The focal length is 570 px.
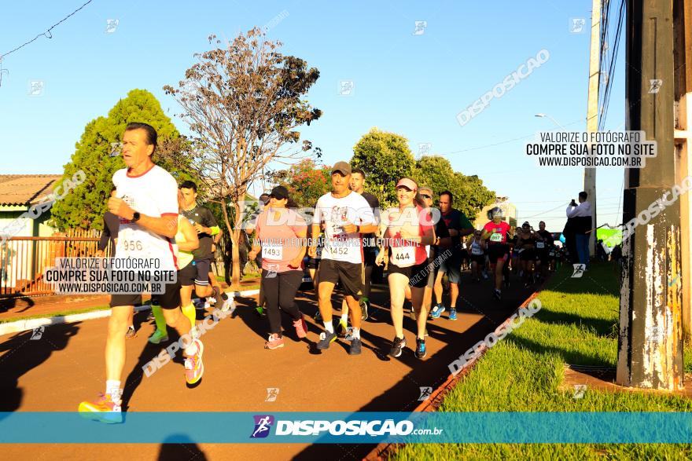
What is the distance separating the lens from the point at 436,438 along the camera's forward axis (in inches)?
133

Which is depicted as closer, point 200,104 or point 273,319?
point 273,319

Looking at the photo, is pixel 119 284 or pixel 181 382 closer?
pixel 119 284

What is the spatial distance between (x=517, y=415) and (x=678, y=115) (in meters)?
4.23

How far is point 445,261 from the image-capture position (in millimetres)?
10312

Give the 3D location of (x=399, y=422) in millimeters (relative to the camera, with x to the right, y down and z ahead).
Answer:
(371, 1326, 3896)

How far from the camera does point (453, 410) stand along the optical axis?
388cm

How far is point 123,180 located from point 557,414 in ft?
12.0

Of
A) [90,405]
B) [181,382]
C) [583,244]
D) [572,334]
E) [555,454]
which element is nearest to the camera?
[555,454]

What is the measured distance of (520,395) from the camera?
423 cm

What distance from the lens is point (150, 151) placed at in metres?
4.66

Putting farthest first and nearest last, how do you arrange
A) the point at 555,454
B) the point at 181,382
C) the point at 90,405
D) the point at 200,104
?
the point at 200,104, the point at 181,382, the point at 90,405, the point at 555,454

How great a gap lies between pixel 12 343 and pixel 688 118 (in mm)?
8937

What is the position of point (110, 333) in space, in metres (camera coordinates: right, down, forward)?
(-1.84, 0.80, 4.42)

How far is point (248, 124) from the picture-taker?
18.7 metres

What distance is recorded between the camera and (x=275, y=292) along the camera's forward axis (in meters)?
7.43

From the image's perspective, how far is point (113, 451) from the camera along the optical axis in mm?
3740

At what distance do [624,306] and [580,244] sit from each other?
10.3 meters

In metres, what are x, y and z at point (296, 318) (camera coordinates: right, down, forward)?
(-0.68, 1.22, 7.88)

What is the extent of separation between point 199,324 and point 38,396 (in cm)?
431

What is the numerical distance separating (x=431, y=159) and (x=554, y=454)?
212 ft

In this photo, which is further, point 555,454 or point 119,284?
point 119,284

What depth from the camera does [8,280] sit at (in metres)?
16.8
